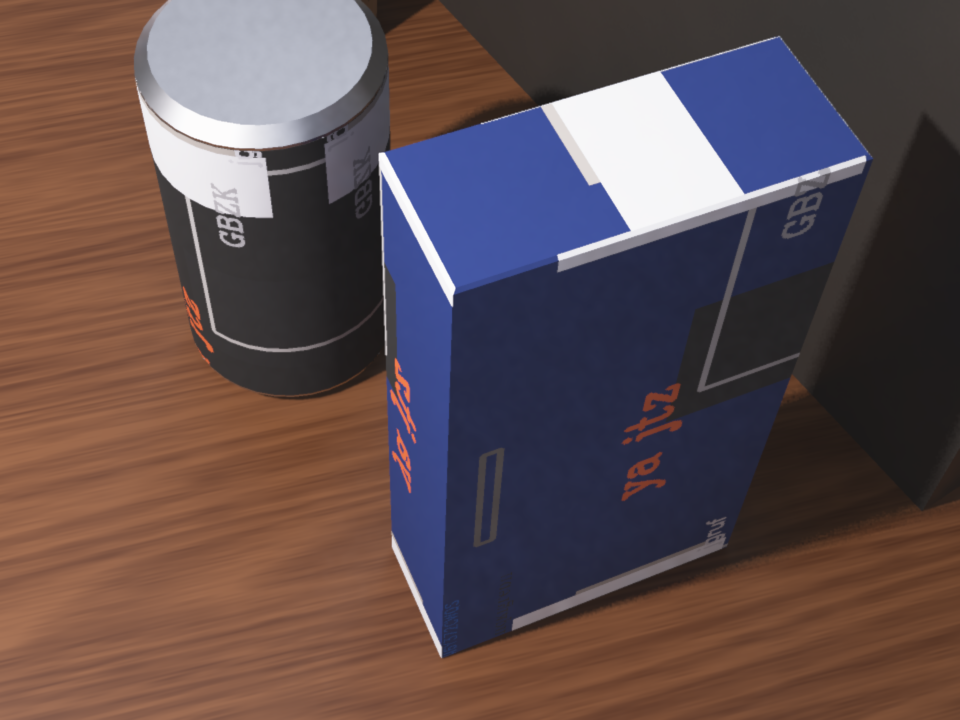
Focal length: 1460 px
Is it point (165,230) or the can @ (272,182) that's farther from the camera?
point (165,230)
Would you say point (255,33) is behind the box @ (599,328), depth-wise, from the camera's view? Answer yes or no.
yes
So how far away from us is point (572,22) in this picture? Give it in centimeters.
49.0
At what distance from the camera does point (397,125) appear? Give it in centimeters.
53.0
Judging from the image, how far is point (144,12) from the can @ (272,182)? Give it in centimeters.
21.7
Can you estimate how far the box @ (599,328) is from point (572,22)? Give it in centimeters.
21.3
